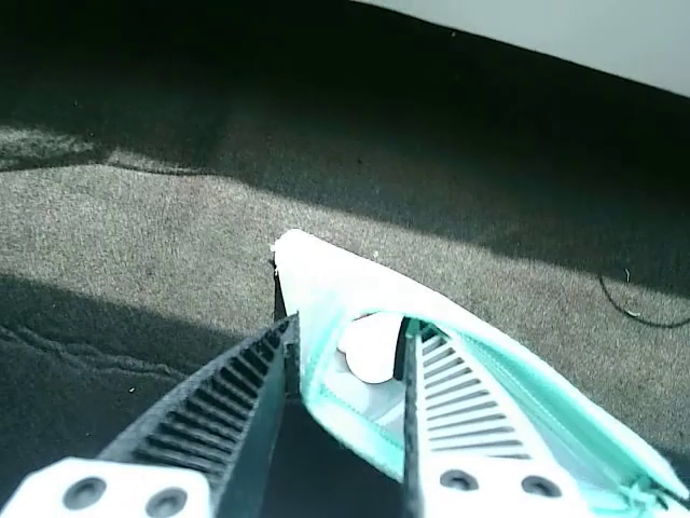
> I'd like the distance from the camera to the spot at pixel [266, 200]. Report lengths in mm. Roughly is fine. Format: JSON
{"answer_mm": 337}
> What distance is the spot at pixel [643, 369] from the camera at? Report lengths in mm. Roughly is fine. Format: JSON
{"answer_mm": 321}
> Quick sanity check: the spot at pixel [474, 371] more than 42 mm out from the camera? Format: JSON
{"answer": true}
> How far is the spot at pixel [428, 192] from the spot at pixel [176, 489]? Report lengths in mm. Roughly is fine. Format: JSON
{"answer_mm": 296}
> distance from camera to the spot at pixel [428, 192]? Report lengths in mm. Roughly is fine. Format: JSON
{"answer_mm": 343}
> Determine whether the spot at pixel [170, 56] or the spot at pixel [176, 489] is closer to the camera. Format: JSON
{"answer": "spot at pixel [176, 489]"}
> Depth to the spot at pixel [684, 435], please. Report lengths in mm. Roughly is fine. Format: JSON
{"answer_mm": 312}
